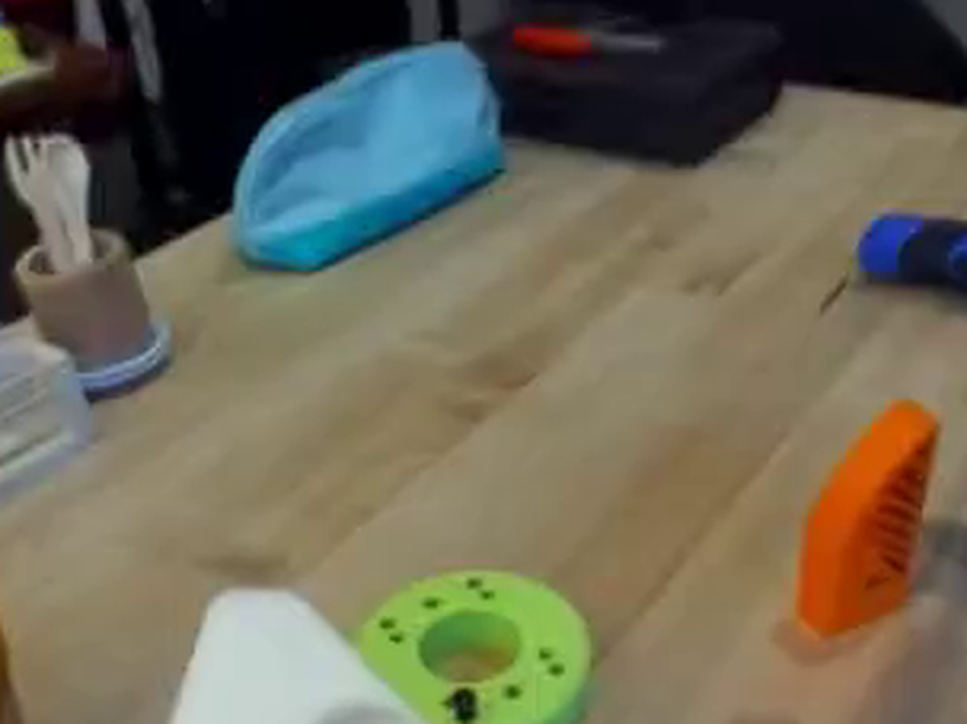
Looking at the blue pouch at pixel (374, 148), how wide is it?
3.8 inches or so.
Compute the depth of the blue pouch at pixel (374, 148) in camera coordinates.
Estimated at 30.0 inches.
